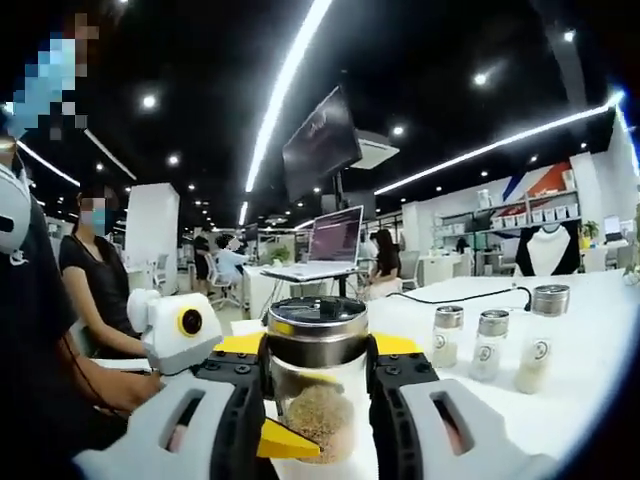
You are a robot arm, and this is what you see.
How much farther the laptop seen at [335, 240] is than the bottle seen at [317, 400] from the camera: 0.8 metres.
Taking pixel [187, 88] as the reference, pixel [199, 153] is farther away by 1.6 metres.
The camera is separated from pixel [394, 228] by 5.8 metres.
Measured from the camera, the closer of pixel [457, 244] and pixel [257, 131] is pixel [257, 131].
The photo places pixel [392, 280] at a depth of 2.2 metres.
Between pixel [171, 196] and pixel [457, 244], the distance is 7.2 metres.
